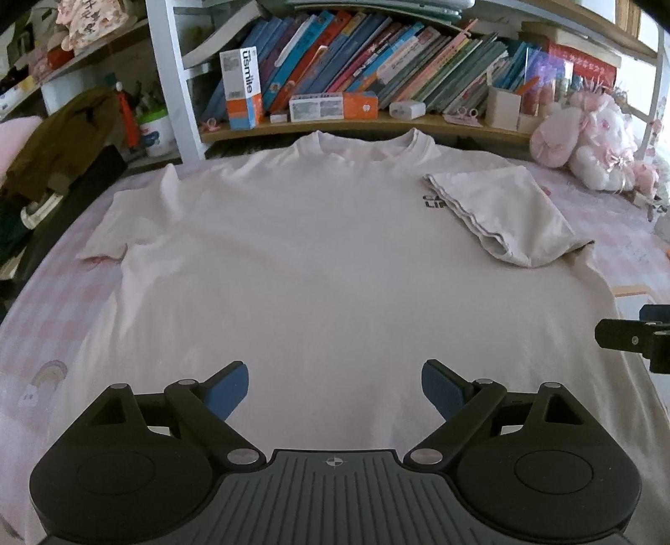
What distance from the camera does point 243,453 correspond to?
2.38 inches

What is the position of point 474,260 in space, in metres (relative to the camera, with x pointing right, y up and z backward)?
(0.125, 0.027, -0.264)

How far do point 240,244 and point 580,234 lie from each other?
0.393m

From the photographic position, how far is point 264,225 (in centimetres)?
31.7

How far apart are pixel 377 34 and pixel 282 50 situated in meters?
0.162

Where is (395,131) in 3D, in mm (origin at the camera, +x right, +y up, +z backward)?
(97, 261, -465)

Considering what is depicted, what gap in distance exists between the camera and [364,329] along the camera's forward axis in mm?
219

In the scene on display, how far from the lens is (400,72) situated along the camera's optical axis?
443mm

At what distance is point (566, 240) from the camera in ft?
0.838

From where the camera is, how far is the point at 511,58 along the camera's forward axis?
15.12 inches

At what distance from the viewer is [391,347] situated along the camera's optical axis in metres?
0.207

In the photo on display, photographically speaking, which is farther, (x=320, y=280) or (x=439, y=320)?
(x=320, y=280)

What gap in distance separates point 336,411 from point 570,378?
0.168 m

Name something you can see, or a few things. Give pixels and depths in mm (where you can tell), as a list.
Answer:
- brown garment (63, 134)
- white T-shirt (318, 260): 275 mm

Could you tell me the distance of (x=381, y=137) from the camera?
0.477 m

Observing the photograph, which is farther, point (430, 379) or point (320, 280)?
point (320, 280)

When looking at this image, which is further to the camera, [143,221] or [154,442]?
[143,221]

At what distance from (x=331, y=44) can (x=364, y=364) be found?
50.4cm
